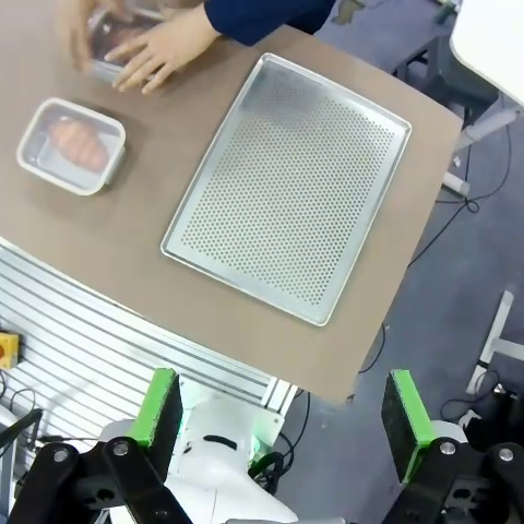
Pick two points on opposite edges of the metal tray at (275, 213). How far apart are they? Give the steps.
True span: about 30.7 cm
Edge pixels: (209, 149), (370, 225)
Apparent span = sqrt((370 - 209)^2 + (225 - 149)^2) = 178 px
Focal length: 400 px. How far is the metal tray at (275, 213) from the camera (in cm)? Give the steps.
Depth = focal length * true span / apparent span = 400 * 30.7 / 178 = 69.0 cm
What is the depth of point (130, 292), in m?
0.635
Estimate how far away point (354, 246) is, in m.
0.672
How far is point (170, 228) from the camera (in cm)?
63.1
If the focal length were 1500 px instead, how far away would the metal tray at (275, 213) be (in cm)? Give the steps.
Depth = focal length * true span / apparent span = 1500 * 30.7 / 178 = 258.7 cm
